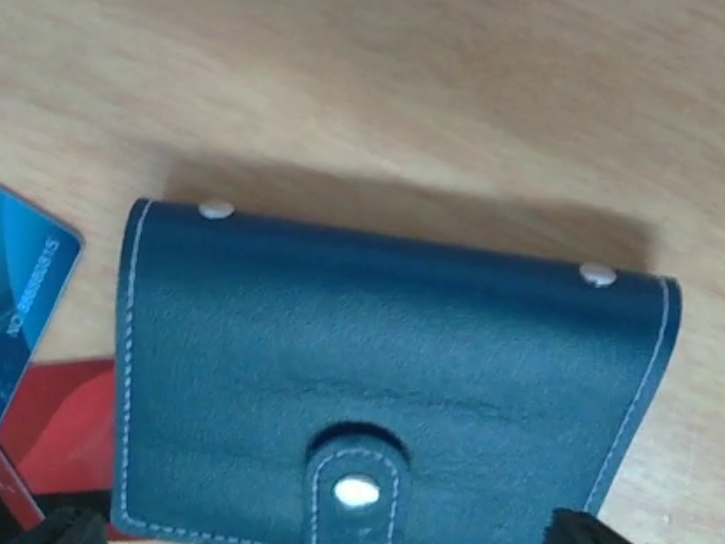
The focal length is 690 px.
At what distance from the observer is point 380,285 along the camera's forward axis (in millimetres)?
126

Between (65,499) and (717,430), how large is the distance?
157 millimetres

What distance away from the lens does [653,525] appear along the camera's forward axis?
0.16 m

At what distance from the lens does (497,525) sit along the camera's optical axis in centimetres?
14.3

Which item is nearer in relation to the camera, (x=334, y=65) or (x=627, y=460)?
(x=334, y=65)

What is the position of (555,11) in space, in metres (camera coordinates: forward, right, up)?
(0.127, 0.034, 0.046)

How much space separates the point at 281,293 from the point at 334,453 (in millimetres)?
34

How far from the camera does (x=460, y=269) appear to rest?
0.424ft

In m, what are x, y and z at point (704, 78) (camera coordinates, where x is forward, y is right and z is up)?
(0.129, 0.062, 0.035)

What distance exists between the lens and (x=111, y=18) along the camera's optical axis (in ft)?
0.43

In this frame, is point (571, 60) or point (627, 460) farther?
point (627, 460)

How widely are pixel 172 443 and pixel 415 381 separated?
0.170 feet

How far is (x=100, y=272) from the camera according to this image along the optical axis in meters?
0.15

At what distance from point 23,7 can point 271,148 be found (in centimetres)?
5.4

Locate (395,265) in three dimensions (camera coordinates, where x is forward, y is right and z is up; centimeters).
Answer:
(12.8, 0.6, 0.1)

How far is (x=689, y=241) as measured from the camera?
140mm

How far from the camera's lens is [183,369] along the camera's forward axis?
132 millimetres

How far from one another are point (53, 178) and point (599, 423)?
121 millimetres

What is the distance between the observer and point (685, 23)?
126 millimetres

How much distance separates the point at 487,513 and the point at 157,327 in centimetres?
7.7
